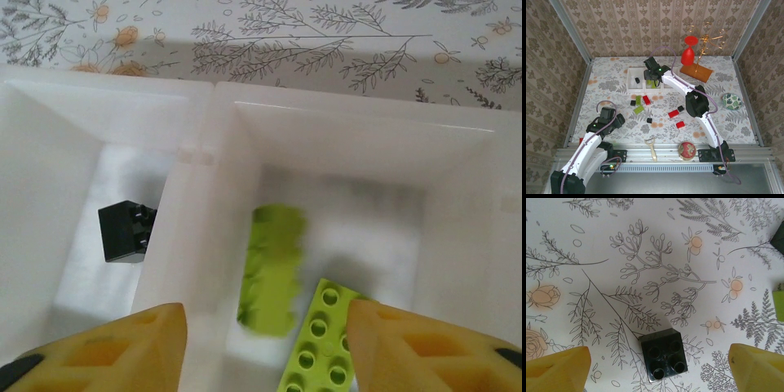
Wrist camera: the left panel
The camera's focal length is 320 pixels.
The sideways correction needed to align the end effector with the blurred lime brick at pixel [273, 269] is 5 mm right.
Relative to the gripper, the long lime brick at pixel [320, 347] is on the right.
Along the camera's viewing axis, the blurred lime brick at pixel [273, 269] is 174 mm out.
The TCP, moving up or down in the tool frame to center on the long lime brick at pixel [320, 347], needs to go 63 mm down.
